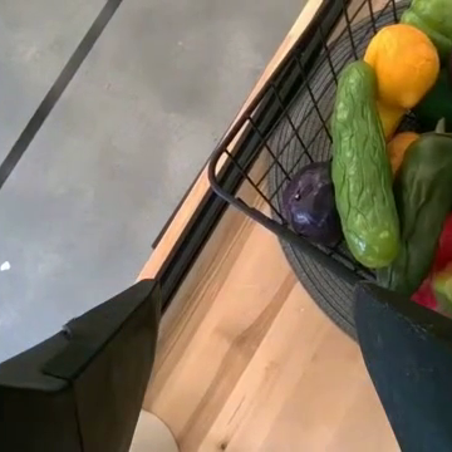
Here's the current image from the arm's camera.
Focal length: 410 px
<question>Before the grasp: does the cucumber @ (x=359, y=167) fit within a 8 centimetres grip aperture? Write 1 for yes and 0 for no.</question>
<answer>1</answer>
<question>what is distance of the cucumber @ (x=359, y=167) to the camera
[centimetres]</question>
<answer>28.2 centimetres</answer>
